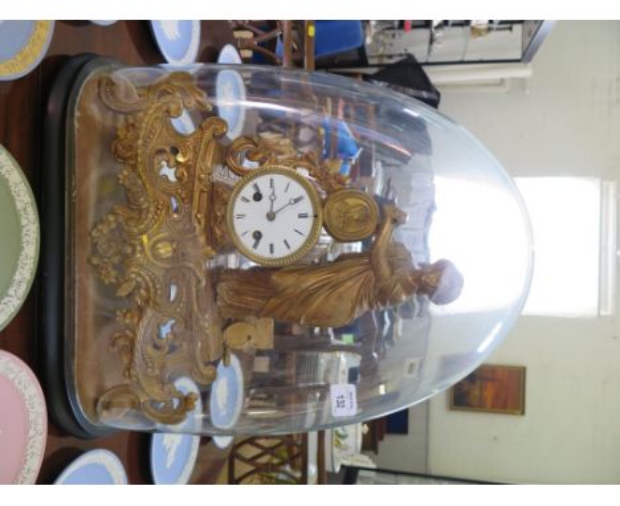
[request] the clock bezel, width
Answer in centimeters. Number only.
[reply] 8.9
[request] Can you estimate how long the gilt scrollwork seen at (160, 245) is, in centimeters? Number only.
[reply] 31.2
[request] Planning a pinch grasp on the clock dial seen at (274, 216): how wide is it, in centimeters? Number only.
[reply] 8.5
[request] How wide is the oval glass case from the gripper's point of view, in centimeters? Number only.
[reply] 33.4
[request] camera to the oval glass case distance pls
Answer in centimeters. Number only.
[reply] 78.3
[request] Please estimate the real-world length of the blue jasperware plate seen at (176, 444), taking its longest visible dimension. Answer in centimeters. Number only.
[reply] 12.9
